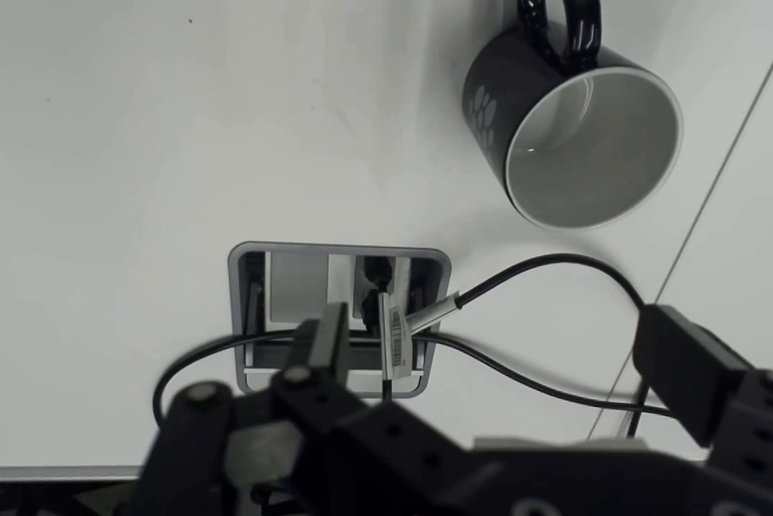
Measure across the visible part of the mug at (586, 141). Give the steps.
Actual span: about 12.0 cm
Edge pixels: (499, 34), (638, 205)
Span in pixels = sqrt((638 - 499)^2 + (205 - 34)^2) = 220 px
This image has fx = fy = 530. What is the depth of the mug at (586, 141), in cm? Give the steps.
Depth = focal length * actual span / span in pixels = 530 * 12.0 / 220 = 28.9 cm
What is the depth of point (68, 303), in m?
0.379
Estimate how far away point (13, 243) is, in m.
0.353
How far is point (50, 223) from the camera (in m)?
0.347
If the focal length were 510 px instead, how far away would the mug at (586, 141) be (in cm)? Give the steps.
Depth = focal length * actual span / span in pixels = 510 * 12.0 / 220 = 27.8 cm
